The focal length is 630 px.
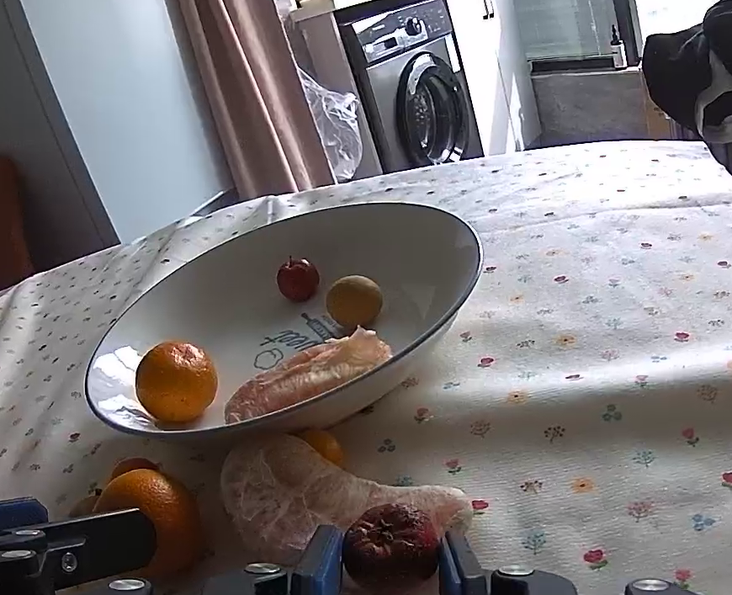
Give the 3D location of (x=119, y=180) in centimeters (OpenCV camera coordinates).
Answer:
(-46.1, -23.1, 111.0)

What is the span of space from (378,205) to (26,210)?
1.094 metres

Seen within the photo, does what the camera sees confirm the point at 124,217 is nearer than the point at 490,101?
Yes

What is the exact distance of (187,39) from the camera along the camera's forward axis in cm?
122.1

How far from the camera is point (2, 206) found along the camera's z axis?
42.63 inches

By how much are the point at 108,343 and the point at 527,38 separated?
2.837 m

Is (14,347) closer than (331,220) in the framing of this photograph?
No

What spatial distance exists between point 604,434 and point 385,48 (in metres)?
1.725

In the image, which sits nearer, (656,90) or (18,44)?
(18,44)

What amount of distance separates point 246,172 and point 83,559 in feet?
4.126

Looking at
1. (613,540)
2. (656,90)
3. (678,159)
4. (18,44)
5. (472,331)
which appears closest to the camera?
(613,540)

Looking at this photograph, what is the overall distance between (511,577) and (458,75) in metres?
2.197

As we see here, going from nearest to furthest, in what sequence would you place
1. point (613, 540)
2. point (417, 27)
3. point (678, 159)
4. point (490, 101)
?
1. point (613, 540)
2. point (678, 159)
3. point (417, 27)
4. point (490, 101)

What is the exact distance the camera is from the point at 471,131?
2.175 m

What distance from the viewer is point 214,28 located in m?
1.225

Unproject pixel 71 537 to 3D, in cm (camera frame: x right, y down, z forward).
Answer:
(-8.0, 6.2, 14.7)

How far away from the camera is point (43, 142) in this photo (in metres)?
1.055

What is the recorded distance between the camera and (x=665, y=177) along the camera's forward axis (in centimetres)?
40.9

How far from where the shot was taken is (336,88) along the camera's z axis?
1.676m

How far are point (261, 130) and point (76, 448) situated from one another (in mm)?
1100

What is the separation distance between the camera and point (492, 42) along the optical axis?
2357 mm

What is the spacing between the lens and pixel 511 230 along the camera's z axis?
0.390 meters

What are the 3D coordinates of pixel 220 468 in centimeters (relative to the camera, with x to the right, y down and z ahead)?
(-6.4, 7.3, 26.2)
